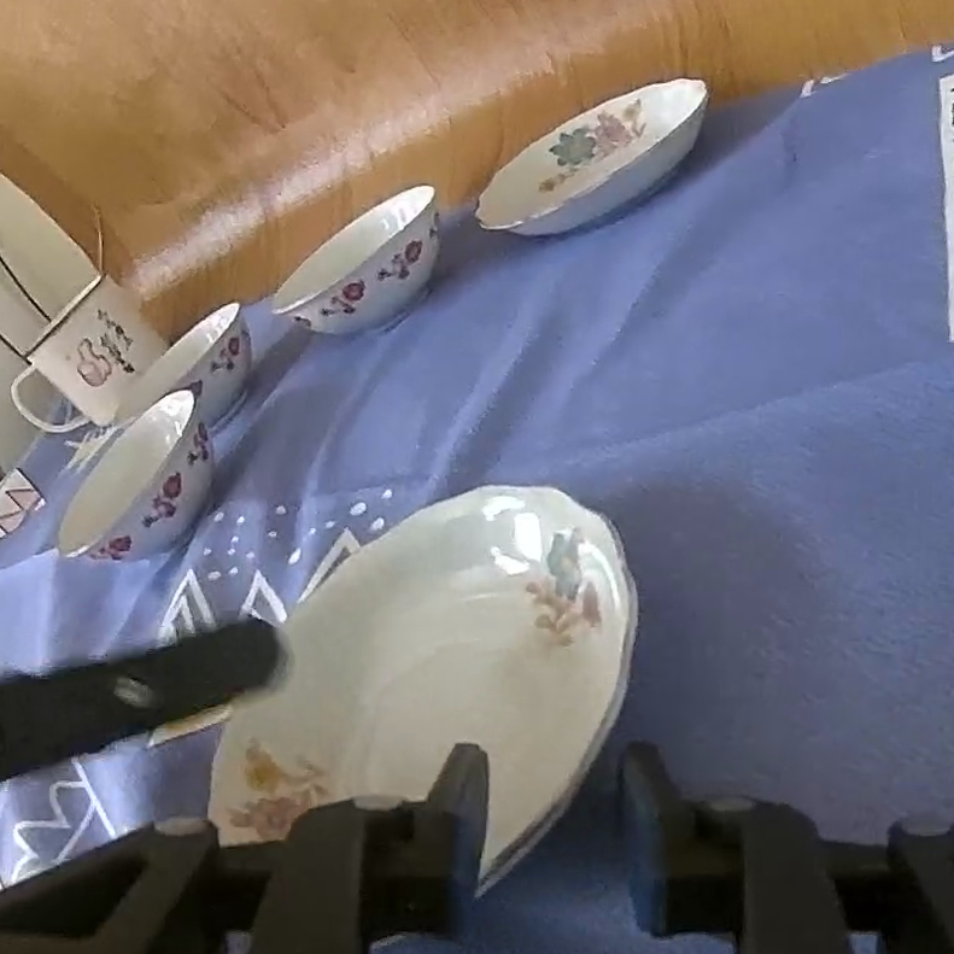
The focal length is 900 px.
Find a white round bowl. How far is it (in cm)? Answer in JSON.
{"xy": [360, 281], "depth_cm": 36.3}
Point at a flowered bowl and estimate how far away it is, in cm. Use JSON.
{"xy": [205, 363], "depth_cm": 41.2}
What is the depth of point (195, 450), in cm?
35.5
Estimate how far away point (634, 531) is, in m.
0.215
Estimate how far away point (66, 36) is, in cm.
49.9
